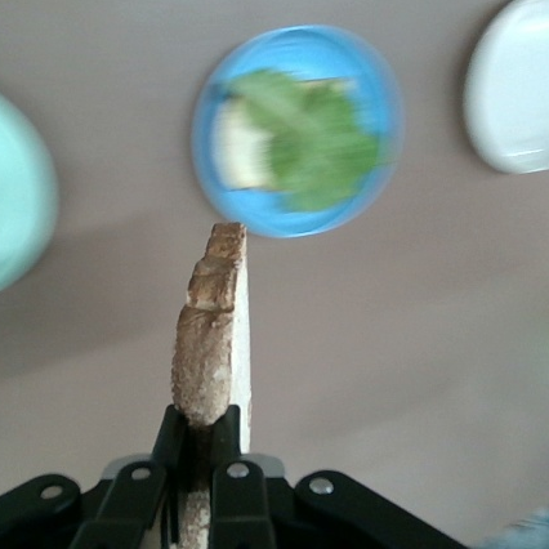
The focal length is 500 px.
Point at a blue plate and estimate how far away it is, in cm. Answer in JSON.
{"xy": [309, 52], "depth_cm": 46.8}
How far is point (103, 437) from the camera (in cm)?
54.6
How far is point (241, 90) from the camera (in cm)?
45.2
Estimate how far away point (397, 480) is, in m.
0.711
